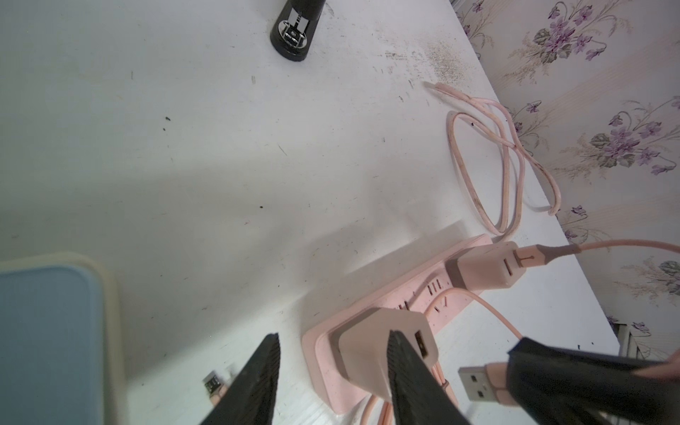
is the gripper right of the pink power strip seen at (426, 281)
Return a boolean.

false

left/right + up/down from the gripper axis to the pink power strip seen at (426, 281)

right 7.4 centimetres, then down 5.0 centimetres

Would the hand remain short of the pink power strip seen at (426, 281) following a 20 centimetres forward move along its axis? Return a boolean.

false

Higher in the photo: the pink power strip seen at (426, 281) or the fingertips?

the pink power strip seen at (426, 281)

